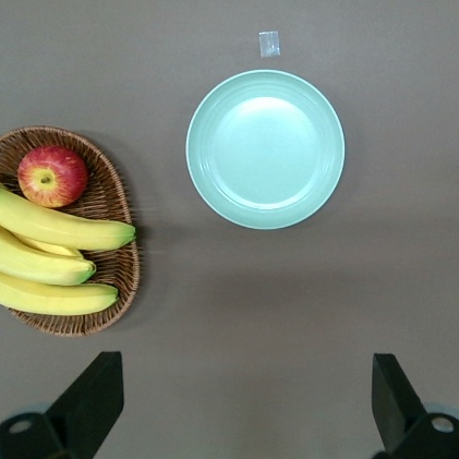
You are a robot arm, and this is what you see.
**If the jaws kept going straight ahead, would they pass within 4.1 cm of the plate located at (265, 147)?**
no

**How far should the end effector advance along its axis to be level with the plate? No need to be exact.**
39 cm

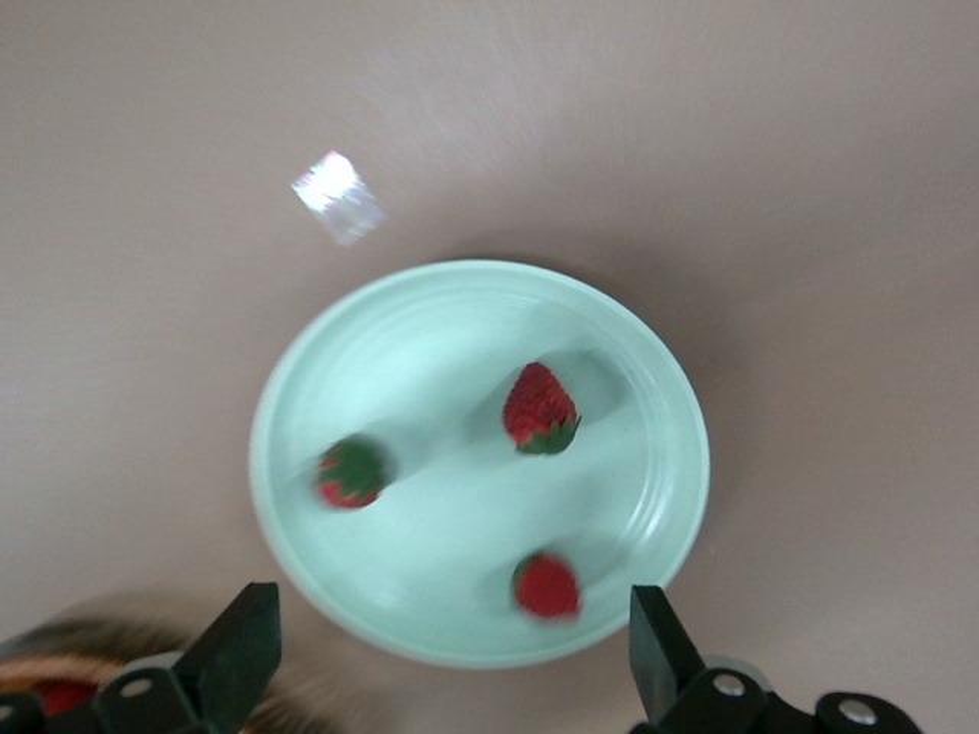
**How far should the end effector advance along its axis to be level with the plate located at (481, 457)? No need to be exact.**
11 cm

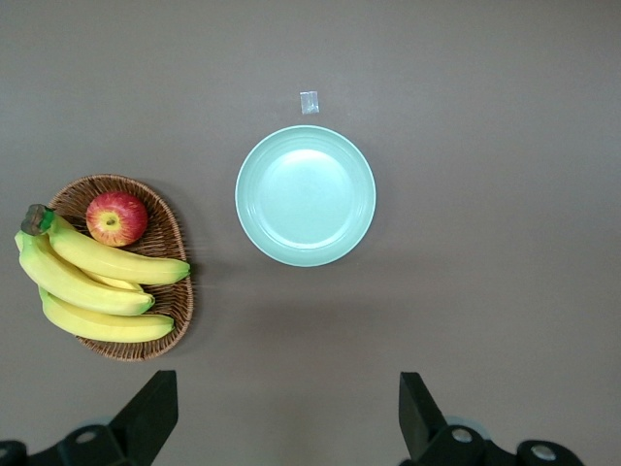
**How far should the end effector advance along its axis to be level with the small tag located at (310, 101)? No need to be exact.**
39 cm

